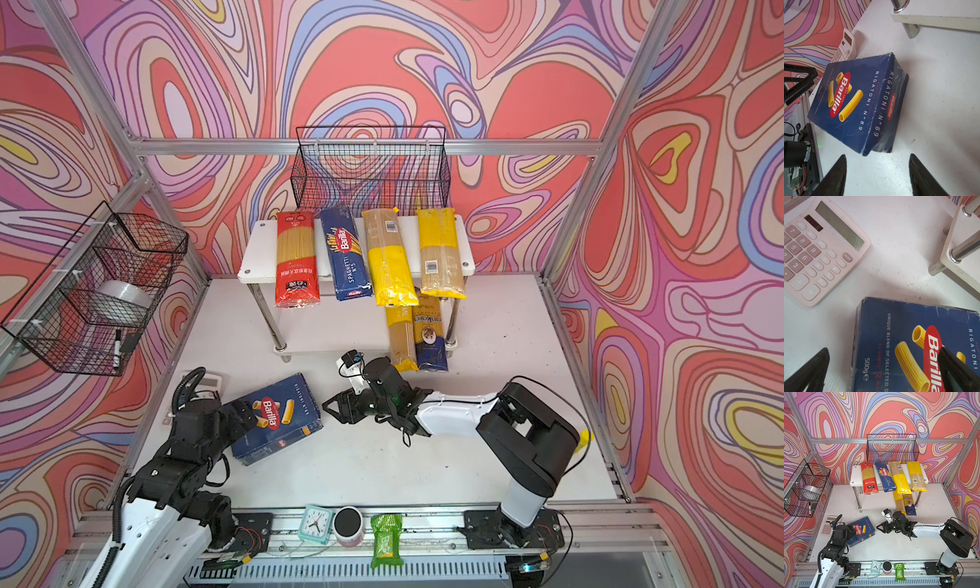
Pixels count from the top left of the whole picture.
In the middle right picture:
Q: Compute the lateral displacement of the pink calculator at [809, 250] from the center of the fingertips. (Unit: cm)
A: left: 11.4
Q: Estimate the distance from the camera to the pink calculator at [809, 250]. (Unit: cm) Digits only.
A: 17.5
